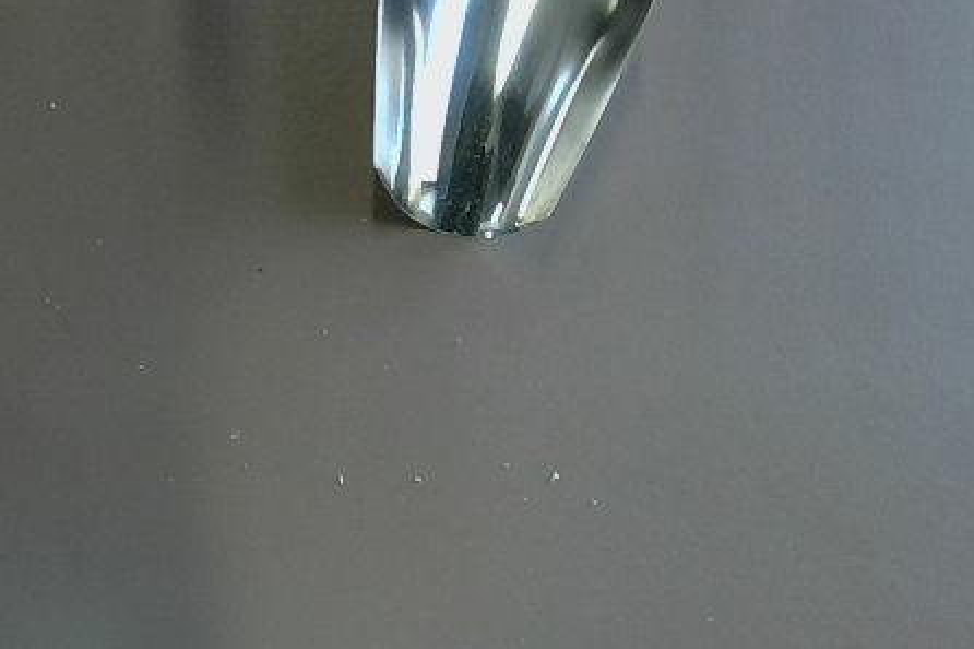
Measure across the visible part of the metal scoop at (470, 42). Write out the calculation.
Real size ~ 9.1 cm
Endpoints: (376, 40), (634, 46)
Size in pixels = sqrt((634 - 376)**2 + (46 - 40)**2) = 258 px
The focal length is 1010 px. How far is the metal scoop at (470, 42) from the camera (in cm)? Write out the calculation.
Depth = focal length * real size / size in pixels = 1010 * 9.1 / 258 = 35.6 cm
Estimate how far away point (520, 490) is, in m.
0.380
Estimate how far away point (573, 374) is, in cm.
38.1
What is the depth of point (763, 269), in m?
0.385
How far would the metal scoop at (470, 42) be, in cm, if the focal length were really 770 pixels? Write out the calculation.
Depth = focal length * real size / size in pixels = 770 * 9.1 / 258 = 27.2 cm
